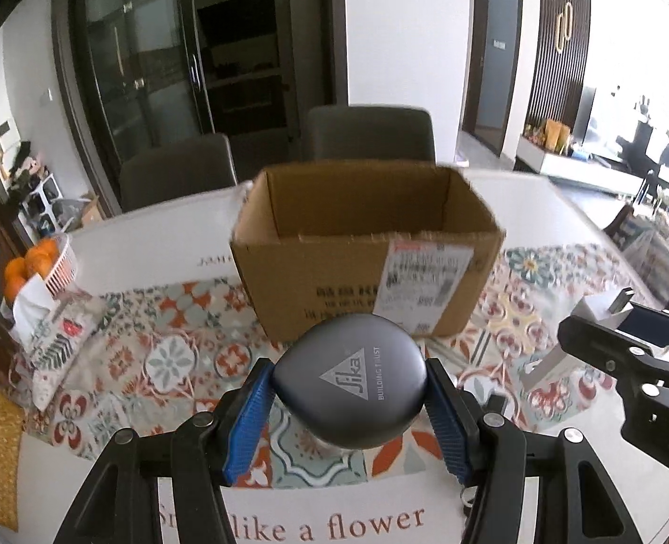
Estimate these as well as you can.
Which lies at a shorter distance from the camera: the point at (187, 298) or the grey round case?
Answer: The grey round case
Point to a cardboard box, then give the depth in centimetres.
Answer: (365, 248), 22.8 cm
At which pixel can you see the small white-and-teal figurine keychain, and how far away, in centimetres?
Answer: I can't find the small white-and-teal figurine keychain in this picture.
